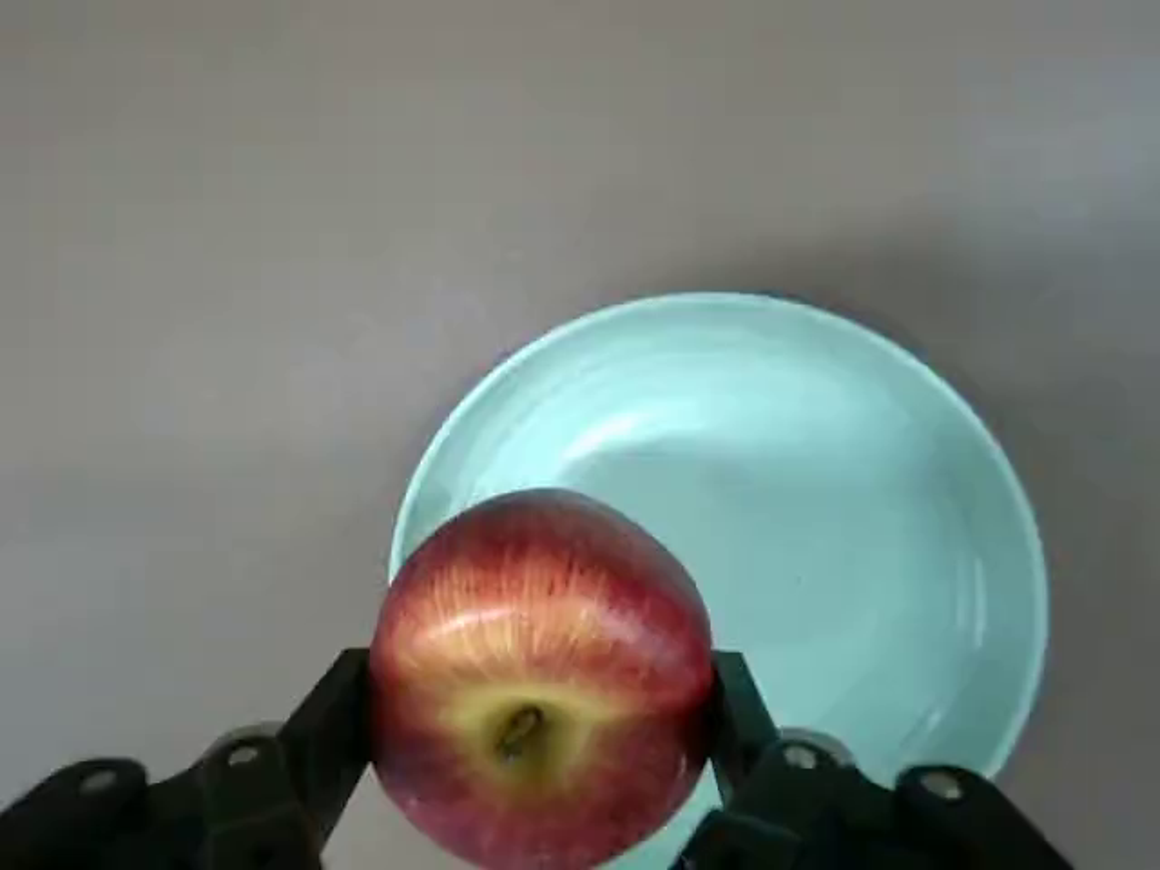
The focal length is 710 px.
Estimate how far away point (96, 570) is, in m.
0.27
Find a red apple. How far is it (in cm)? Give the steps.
Pixel: (541, 666)
Endpoints: (372, 679), (711, 679)
Apparent span = 711 - 372 = 339 px
Actual span ≈ 6.3 cm
Depth = focal length × actual span / apparent span = 710 × 6.3 / 339 = 13.2 cm
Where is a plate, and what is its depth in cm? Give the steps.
Pixel: (843, 512)
Endpoints: (476, 387), (1047, 628)
Apparent span = √((1047 - 476)² + (628 - 387)²) = 620 px
Actual span ≈ 18.2 cm
Depth = focal length × actual span / apparent span = 710 × 18.2 / 620 = 20.8 cm
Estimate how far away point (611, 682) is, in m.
0.12
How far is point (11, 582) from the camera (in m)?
0.28
